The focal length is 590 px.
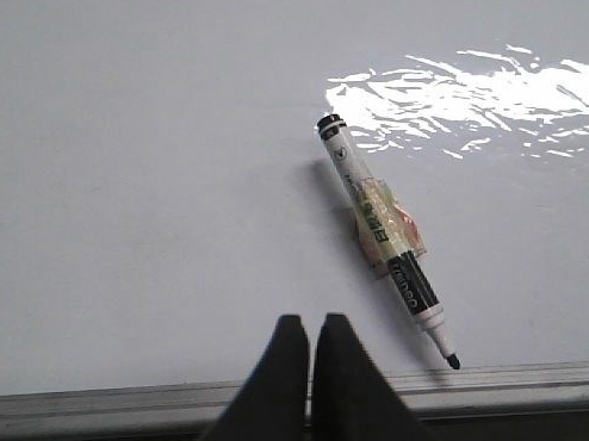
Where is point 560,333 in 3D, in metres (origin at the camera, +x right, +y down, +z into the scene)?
(0.131, 0.055, 0.290)

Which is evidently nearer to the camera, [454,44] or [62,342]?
[62,342]

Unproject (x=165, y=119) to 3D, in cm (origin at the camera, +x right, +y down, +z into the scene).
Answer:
(-7.2, -5.6, 32.6)

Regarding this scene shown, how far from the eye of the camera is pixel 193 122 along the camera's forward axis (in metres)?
0.325

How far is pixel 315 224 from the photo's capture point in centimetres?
30.7

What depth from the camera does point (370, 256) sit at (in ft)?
0.957

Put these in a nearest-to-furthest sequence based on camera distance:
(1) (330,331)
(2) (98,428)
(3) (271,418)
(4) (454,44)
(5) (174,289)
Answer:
(3) (271,418), (1) (330,331), (2) (98,428), (5) (174,289), (4) (454,44)

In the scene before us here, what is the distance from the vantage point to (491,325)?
291 millimetres

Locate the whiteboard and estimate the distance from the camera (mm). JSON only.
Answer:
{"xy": [216, 213], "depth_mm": 309}

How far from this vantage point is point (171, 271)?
299 millimetres

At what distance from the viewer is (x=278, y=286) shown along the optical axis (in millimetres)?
297

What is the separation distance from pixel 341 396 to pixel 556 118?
0.293 meters

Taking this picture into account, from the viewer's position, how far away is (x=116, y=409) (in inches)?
10.89

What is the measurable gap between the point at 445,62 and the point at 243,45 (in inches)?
4.66

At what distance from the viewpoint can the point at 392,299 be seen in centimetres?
29.5

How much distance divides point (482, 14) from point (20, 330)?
1.006ft

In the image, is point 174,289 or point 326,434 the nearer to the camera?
point 326,434

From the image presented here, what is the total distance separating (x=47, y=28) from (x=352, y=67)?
0.179m
